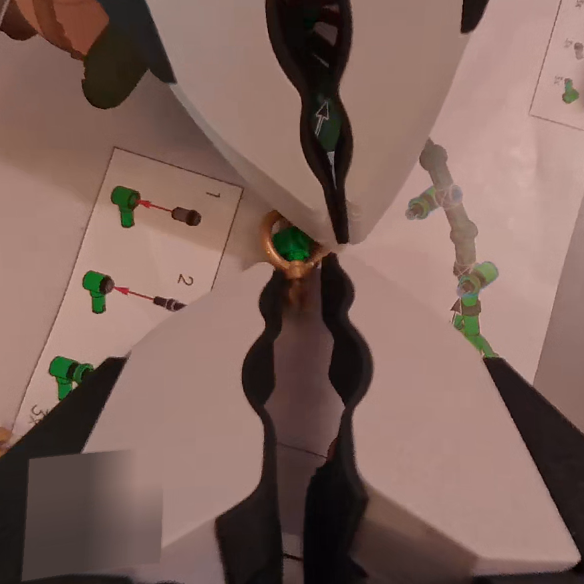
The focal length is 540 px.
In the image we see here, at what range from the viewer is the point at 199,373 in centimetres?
9.1

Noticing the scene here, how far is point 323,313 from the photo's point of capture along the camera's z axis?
0.133 metres

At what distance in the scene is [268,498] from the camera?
0.071 metres

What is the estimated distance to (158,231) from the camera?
0.148m

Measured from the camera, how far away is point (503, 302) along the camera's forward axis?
148 millimetres

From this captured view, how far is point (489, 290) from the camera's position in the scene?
0.148 m

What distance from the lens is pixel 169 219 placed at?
0.148m

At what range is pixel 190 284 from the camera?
14.6cm

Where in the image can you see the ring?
(268,230)
